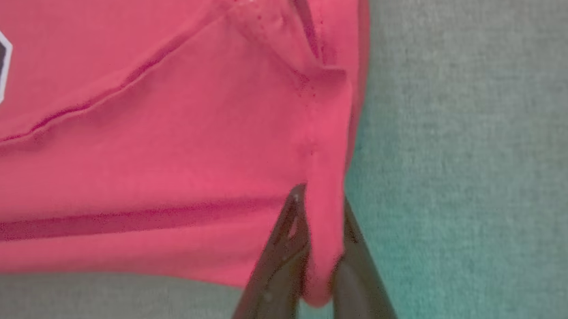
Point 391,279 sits 11 centimeters from the camera.
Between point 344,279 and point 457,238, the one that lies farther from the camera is point 457,238.
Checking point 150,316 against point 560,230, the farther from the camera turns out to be point 150,316.
